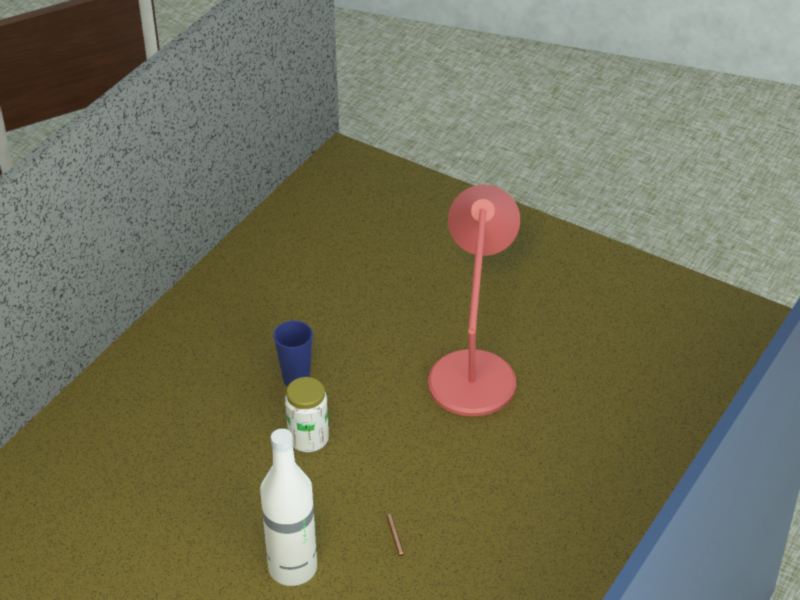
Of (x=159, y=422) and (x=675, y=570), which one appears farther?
(x=159, y=422)

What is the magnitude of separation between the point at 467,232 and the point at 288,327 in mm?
350

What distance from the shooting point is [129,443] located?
8.957 feet

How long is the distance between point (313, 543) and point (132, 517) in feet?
1.06

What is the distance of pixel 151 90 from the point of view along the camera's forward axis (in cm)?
272.0

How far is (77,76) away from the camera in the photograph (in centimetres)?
371.8

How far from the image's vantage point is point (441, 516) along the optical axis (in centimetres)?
261.3

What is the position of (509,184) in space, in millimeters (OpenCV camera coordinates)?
(299, -315, 4466)

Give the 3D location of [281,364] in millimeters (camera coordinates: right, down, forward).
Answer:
(-202, 110, 2785)

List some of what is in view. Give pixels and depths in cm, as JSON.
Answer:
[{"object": "jar", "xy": [307, 414], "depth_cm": 264.3}]

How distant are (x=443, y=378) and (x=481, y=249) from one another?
0.787 ft

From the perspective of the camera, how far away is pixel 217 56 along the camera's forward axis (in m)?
2.85

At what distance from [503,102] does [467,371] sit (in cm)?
204.5

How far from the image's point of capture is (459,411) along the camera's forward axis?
276.0 cm

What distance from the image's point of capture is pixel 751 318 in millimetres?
2936

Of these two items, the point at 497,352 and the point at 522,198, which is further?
the point at 522,198

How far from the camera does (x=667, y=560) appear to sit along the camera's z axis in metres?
2.36

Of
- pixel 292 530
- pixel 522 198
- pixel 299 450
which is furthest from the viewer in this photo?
pixel 522 198
